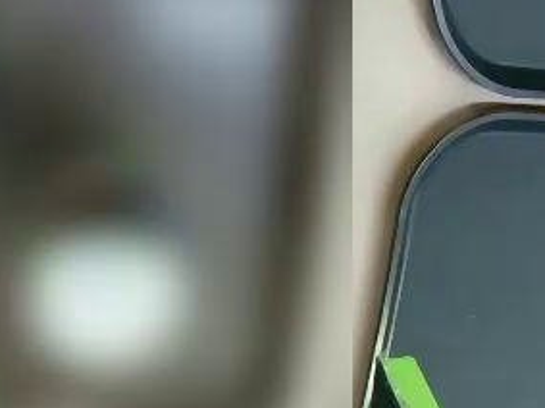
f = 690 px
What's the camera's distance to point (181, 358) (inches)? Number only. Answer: 14.5
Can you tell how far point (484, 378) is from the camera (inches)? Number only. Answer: 16.9
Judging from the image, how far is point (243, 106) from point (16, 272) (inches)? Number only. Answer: 5.5
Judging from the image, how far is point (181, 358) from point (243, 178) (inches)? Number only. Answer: 4.2
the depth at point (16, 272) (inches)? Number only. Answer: 12.8
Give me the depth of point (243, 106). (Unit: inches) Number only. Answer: 12.8
